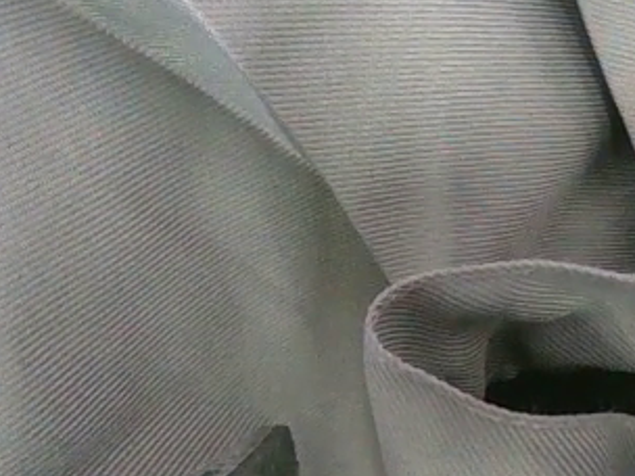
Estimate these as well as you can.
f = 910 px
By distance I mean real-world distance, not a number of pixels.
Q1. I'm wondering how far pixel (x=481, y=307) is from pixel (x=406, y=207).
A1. 2.8cm.

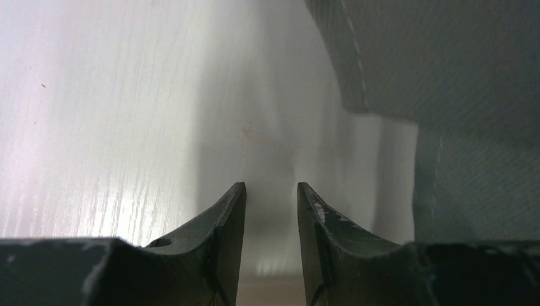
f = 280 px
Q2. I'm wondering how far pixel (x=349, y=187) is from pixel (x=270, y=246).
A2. 5.8cm.

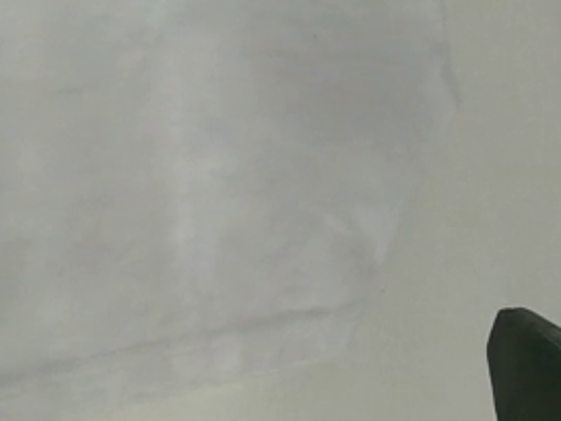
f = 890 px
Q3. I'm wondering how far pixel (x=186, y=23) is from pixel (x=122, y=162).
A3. 6.0cm.

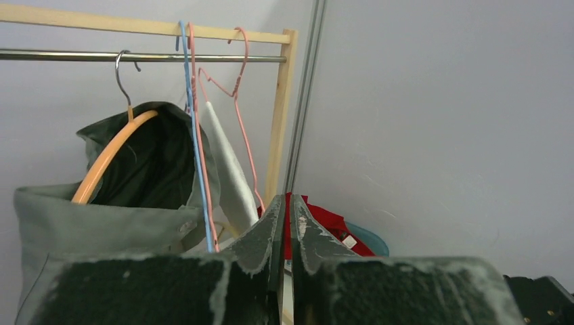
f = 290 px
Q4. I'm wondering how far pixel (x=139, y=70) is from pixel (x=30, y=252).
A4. 45.5cm.

